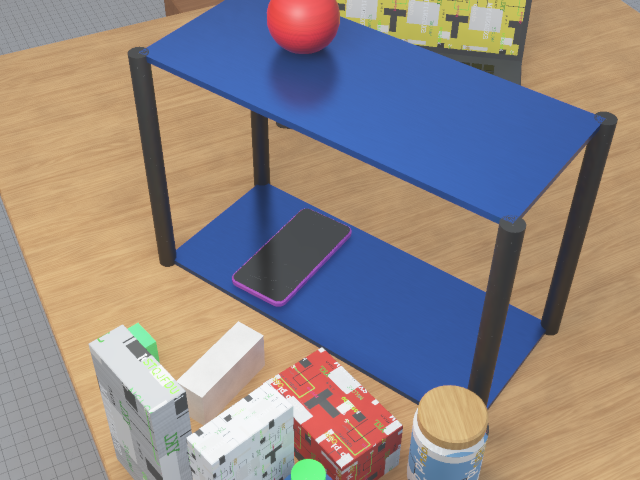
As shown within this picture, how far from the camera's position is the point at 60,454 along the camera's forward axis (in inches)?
66.51

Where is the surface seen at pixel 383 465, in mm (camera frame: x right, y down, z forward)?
(63, 223, 919)

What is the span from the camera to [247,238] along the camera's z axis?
1172 mm

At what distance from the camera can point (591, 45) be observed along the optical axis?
152.5cm

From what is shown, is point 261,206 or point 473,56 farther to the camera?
point 473,56

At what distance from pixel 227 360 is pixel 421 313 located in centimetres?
24.4

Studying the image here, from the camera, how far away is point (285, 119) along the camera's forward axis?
867mm

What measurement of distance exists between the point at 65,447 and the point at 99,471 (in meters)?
0.087

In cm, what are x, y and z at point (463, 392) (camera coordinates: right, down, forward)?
(13.5, 14.3, 87.3)

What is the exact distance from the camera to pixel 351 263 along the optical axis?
1.142m

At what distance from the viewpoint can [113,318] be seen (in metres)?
1.082

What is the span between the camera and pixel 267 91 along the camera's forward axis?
89.9 cm

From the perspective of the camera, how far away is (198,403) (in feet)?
3.122

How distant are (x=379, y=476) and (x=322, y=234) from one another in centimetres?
34.5

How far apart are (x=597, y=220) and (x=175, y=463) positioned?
66.1cm

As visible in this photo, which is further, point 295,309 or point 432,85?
point 295,309

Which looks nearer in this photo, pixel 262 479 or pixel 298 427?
pixel 262 479

